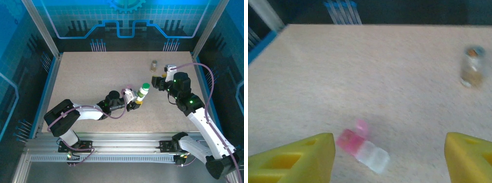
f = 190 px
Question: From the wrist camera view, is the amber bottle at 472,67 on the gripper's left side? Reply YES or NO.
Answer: NO.

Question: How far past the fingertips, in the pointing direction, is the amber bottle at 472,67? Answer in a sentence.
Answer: Along the gripper's pointing direction, the amber bottle at 472,67 lies ahead of the fingertips by 28.4 cm.

